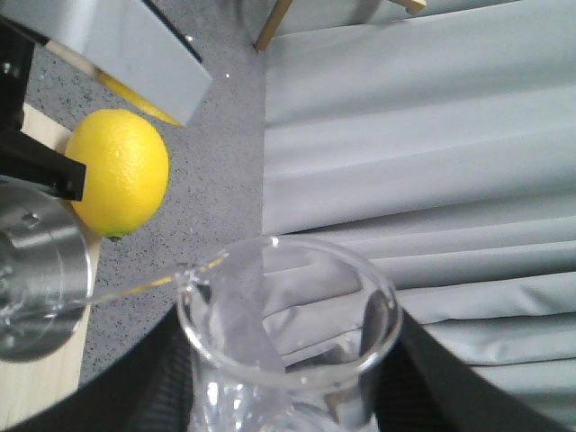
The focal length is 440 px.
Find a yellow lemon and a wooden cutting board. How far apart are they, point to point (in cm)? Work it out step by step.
Yellow lemon: pixel (121, 148), depth ≈ 27.3 cm
Wooden cutting board: pixel (32, 384), depth ≈ 25.8 cm
Gap across the image ≈ 14.6 cm
Depth gap = 27.3 - 25.8 = 1.5 cm
Straight-line distance = √(gap across the image² + depth gap²) = √(14.6² + 1.5²) = 14.7 cm
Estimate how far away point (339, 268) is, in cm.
11.9
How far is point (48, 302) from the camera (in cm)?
14.7
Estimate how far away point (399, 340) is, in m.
0.091
